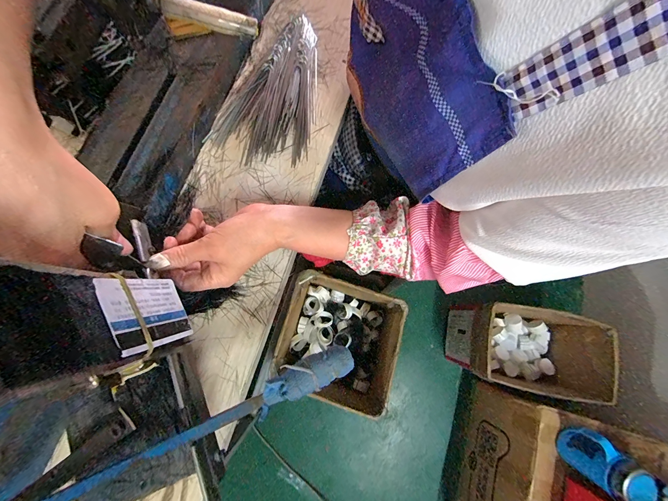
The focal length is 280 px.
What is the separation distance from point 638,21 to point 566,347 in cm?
113.5

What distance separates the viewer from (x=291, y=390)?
23.1cm

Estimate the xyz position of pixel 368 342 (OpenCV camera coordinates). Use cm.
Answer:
(10.8, 28.8, 88.6)

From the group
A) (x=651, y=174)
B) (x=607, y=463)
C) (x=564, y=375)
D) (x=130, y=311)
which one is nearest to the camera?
(x=651, y=174)

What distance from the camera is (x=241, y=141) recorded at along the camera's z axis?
37.9 cm

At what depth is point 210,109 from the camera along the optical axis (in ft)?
1.206

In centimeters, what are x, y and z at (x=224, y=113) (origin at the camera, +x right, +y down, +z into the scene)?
(-14.6, -18.2, 37.8)

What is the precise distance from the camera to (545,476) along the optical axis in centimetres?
64.0

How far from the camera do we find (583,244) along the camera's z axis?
0.190 metres

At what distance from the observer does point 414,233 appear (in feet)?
1.024

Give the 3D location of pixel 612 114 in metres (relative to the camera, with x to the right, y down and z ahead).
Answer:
(0.135, -0.066, 0.138)

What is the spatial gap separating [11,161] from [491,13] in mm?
267

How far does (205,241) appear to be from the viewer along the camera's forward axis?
0.901 ft

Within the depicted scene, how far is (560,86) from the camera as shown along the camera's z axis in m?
0.149

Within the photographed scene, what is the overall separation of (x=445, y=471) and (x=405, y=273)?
2.971 ft

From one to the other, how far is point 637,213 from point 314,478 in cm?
103.0

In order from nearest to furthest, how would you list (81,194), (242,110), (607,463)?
(81,194), (242,110), (607,463)

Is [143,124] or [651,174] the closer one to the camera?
[651,174]

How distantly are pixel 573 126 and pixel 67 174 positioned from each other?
0.288 m

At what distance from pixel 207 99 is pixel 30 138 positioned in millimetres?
239

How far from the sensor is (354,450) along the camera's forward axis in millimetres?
895

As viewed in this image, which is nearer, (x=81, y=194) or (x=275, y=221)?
(x=81, y=194)

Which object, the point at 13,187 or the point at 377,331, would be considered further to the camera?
the point at 377,331
